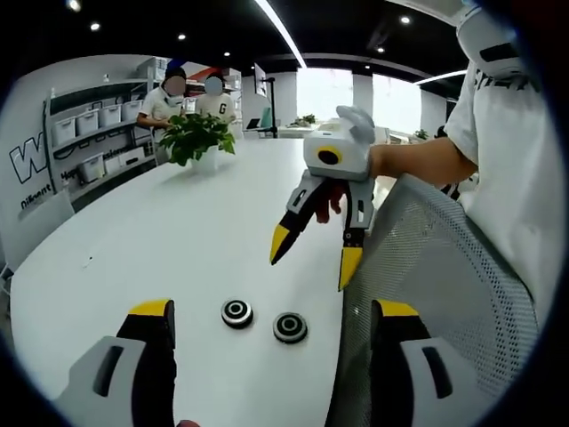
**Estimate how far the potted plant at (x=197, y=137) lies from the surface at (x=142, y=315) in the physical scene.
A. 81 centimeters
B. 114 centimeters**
A

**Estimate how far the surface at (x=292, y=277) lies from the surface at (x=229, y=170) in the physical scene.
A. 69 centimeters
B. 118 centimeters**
A

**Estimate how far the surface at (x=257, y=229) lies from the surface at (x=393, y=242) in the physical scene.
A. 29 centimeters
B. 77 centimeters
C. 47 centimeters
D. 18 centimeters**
A

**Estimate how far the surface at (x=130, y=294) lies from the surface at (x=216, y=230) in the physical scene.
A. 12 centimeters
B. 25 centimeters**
B

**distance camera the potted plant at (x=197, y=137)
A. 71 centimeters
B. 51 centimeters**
A

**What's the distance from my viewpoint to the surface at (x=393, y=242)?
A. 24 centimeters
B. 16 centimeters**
A

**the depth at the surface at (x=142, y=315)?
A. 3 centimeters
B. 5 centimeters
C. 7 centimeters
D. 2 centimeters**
C

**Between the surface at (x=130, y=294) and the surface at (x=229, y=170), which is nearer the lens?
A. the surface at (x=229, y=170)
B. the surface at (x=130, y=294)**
B

